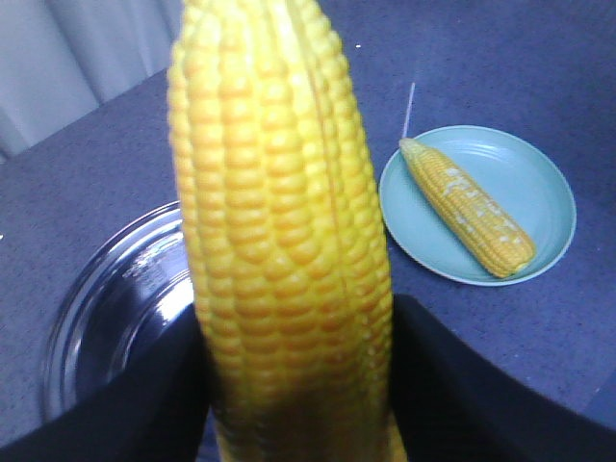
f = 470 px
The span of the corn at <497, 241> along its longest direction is 17.6 cm.
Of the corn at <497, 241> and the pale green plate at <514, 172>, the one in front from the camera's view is the corn.
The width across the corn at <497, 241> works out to 4.6 cm.
